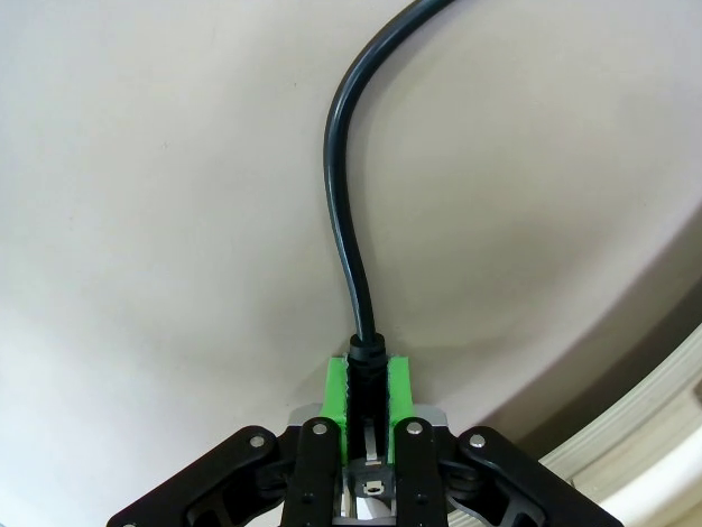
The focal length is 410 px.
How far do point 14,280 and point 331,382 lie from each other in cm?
15.8

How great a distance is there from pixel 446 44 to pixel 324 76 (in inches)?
1.42

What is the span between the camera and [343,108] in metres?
0.108

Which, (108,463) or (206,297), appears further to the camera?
(108,463)

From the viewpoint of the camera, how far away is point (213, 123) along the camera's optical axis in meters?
0.114

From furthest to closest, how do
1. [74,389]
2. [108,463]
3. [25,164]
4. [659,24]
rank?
[108,463], [74,389], [25,164], [659,24]

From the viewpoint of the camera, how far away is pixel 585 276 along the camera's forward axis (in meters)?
0.133

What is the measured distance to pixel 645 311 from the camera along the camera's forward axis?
0.138 meters

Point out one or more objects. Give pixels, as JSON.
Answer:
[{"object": "cable", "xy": [343, 216]}]

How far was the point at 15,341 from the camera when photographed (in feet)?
0.535

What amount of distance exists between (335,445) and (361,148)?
82mm

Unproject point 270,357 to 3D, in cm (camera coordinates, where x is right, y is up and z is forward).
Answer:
(-3.1, -3.7, 15.5)

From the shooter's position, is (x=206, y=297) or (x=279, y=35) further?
(x=206, y=297)

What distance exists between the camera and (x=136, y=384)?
0.168 meters

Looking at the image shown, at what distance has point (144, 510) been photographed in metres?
0.069

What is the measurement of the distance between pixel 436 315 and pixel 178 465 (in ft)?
0.563

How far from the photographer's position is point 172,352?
15.7 centimetres

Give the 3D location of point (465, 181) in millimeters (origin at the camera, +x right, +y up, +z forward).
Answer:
(35, 25, 120)
